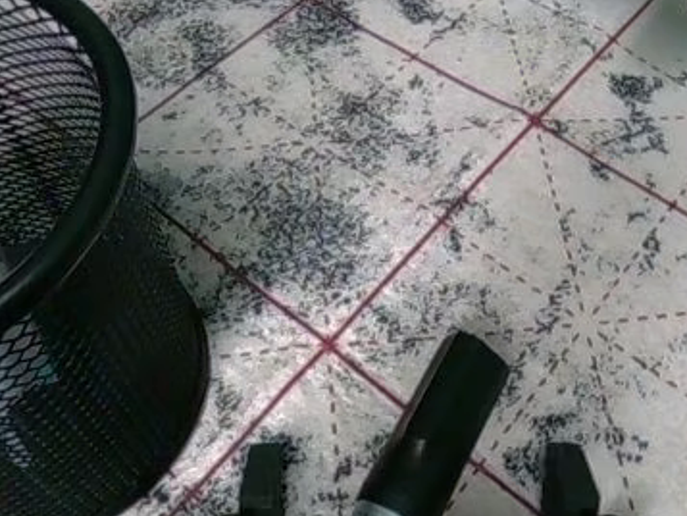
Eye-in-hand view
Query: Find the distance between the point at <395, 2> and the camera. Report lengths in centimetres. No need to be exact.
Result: It's about 27cm away.
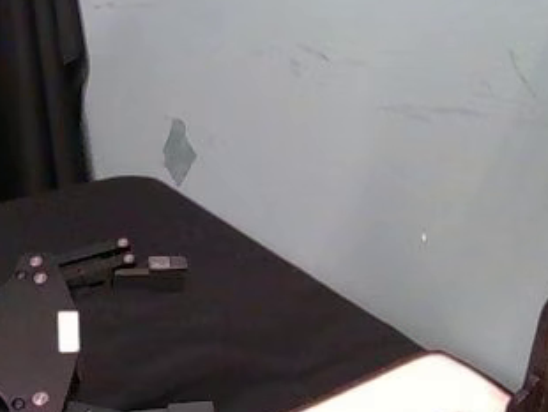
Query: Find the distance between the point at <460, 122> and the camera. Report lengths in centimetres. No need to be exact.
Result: It's about 45cm away.
